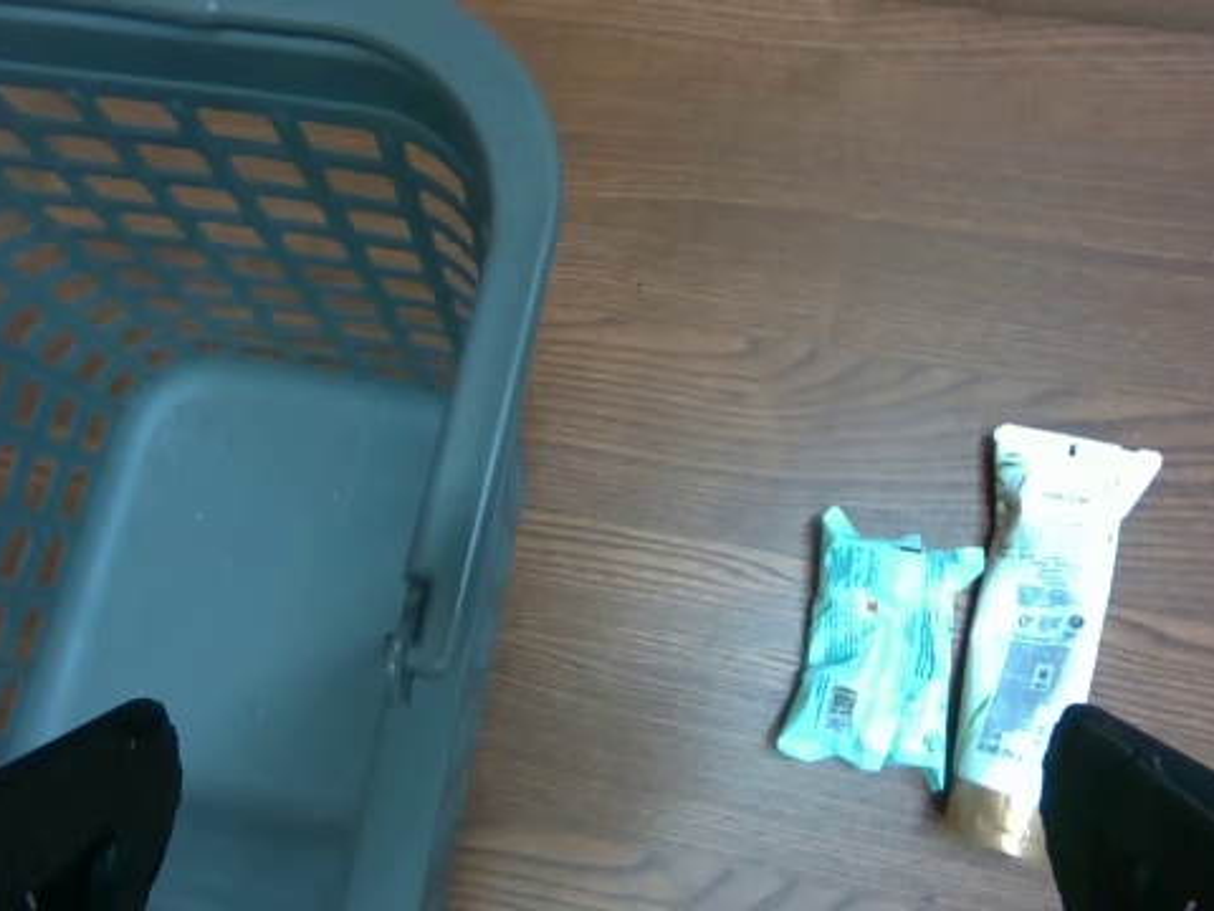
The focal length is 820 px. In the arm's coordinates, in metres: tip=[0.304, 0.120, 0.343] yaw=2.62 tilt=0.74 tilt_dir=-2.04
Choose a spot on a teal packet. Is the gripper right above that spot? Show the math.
Teal packet: at (868, 709)
Spot straight below the gripper: (625, 706)
Gap right in the picture ≈ 0.118 m
Gap up in the picture ≈ 0.000 m
Picture right, in the arm's axes = (cos(yaw), sin(yaw)) = (cos(2.62), sin(2.62)) = (-0.867, 0.498)
Picture up, in the arm's axes = (-sin(yaw), cos(yaw)) = (-0.498, -0.867)
Move = gap right × picture right + gap up × picture up = 0.118 × (-0.867, 0.498) + 0.000 × (-0.498, -0.867) = (-0.102, 0.059) m
Goal = tip + move = (0.304, 0.120) + (-0.102, 0.059) = (0.202, 0.179) m
Distance to move = √((-0.102)² + 0.059²) = 0.118 m
Lined up (within 0.02 m)? 0.118 ≥ 0.02, so no
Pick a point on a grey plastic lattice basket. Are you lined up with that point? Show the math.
Grey plastic lattice basket: at (173, 218)
Spot straight below the gripper: (625, 706)
Gap right in the picture ≈ -0.176 m
Gap up in the picture ≈ 0.182 m
Picture right, in the arm's axes = (cos(yaw), sin(yaw)) = (cos(2.62), sin(2.62)) = (-0.867, 0.498)
Picture up, in the arm's axes = (-sin(yaw), cos(yaw)) = (-0.498, -0.867)
Move = gap right × picture right + gap up × picture up = -0.176 × (-0.867, 0.498) + 0.182 × (-0.498, -0.867) = (0.062, -0.245) m
Goal = tip + move = (0.304, 0.120) + (0.062, -0.245) = (0.366, -0.125) m
Distance to move = √(0.062² + (-0.245)²) = 0.253 m
Lined up (within 0.02 m)? 0.253 ≥ 0.02, so no
